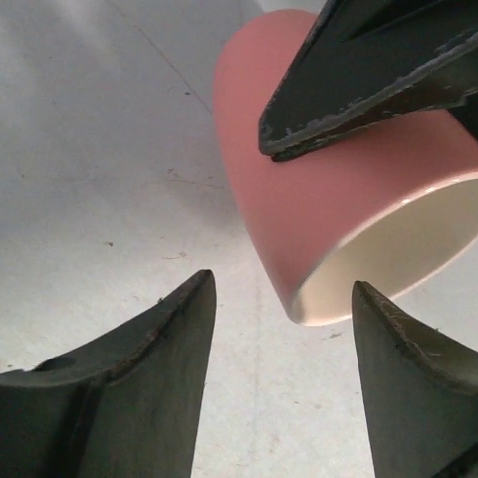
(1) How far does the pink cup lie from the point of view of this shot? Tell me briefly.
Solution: I'd say 10.8 centimetres.
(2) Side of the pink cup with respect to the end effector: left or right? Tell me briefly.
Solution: Right.
